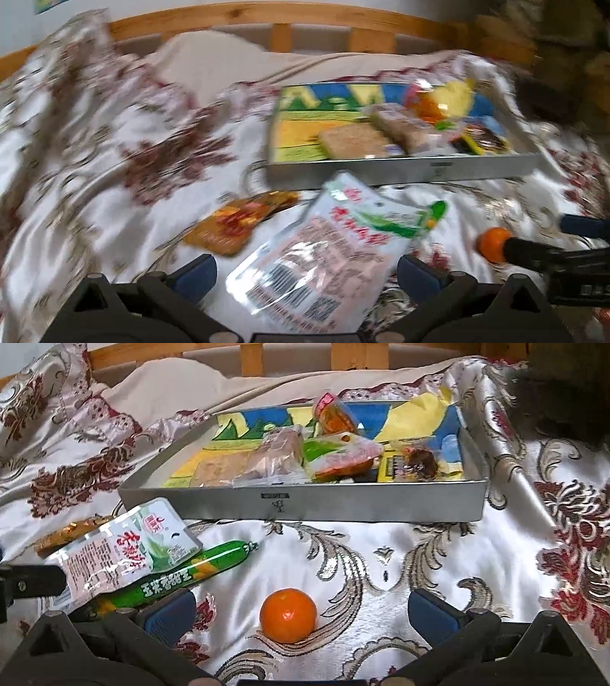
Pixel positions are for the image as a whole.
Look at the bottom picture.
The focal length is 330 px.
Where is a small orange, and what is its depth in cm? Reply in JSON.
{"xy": [289, 616], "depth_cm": 18.0}
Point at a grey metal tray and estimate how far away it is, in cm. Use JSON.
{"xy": [342, 504], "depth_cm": 25.4}
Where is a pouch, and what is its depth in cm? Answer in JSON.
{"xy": [122, 552], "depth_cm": 23.9}
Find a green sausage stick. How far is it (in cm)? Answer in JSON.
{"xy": [193, 574], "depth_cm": 22.1}
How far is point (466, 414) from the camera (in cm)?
36.1
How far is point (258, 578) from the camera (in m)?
0.223
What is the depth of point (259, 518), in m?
0.278
